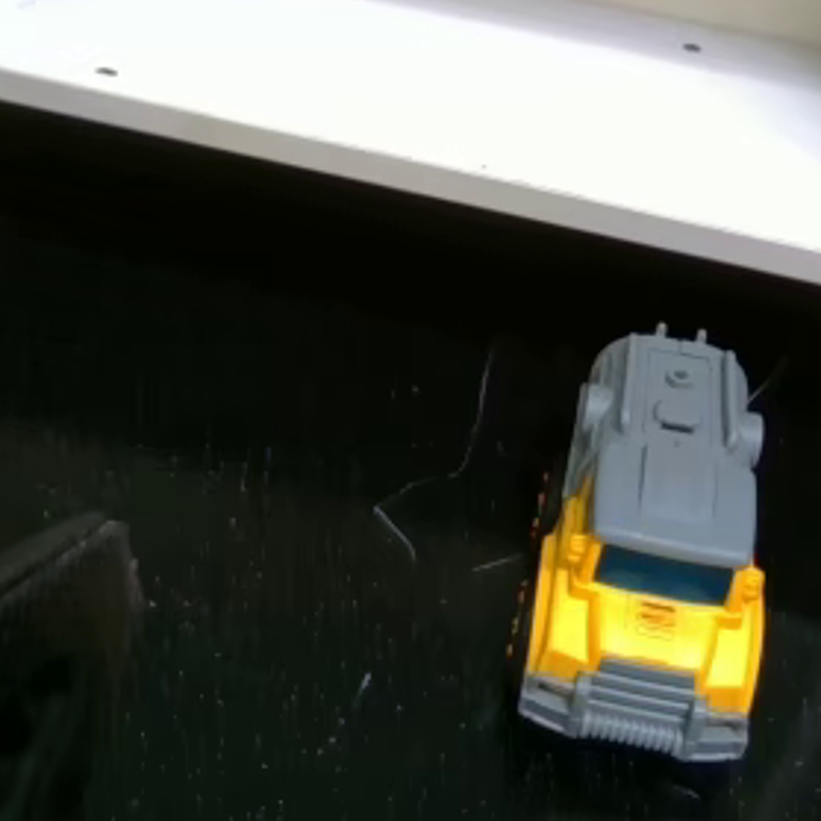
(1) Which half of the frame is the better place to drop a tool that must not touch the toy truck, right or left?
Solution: Left.
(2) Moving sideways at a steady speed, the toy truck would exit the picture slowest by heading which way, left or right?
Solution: Left.
